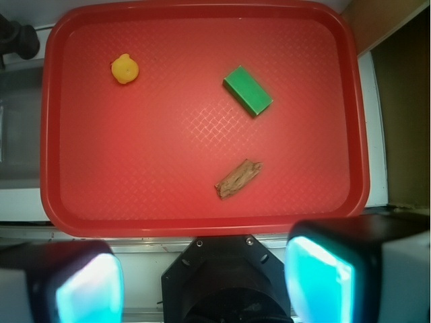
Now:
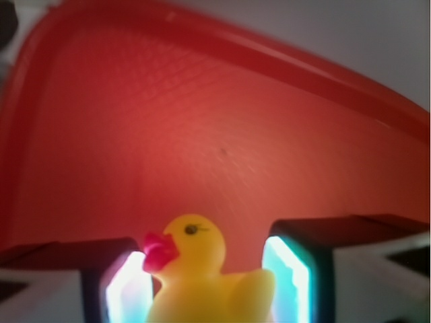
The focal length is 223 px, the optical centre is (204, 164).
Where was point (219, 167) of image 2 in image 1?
[164, 63]
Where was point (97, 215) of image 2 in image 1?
[110, 106]
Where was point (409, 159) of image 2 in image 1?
[274, 26]
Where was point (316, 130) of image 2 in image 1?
[209, 29]
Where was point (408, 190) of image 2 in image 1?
[280, 42]
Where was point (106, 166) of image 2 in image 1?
[108, 81]
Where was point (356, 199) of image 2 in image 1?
[246, 56]
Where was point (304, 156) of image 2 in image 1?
[206, 44]
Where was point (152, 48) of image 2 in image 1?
[114, 21]
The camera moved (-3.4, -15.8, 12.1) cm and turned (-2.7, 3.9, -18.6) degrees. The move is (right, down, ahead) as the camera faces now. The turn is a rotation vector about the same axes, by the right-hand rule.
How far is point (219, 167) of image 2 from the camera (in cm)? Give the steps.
Same point in image 1: (164, 63)
Lens distortion: small
Without the rotation = (164, 63) rotated by (2.7, -3.9, 18.6) degrees = (185, 39)
Shift in y = 39 - 167 = -128 px
Pixels from centre = 39 - 164 = -125 px
Depth = (focal length * move down - pixels from centre * move ahead) / shift = (223 * (-15.8) - (-125) * 12.1) / (-128) = (-3523.4 - (-1512.5)) / (-128) = -2010.9 / (-128) = 15.7 cm
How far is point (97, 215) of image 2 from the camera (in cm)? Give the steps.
Same point in image 1: (110, 106)
Lens distortion: small
Without the rotation = (110, 106) rotated by (2.7, -3.9, 18.6) degrees = (117, 62)
Shift in y = 62 - 215 = -153 px
Pixels from centre = 62 - 164 = -102 px
Depth = (focal length * move down - pixels from centre * move ahead) / shift = (223 * (-15.8) - (-102) * 12.1) / (-153) = (-3523.4 - (-1234.2)) / (-153) = -2289.2 / (-153) = 15.0 cm
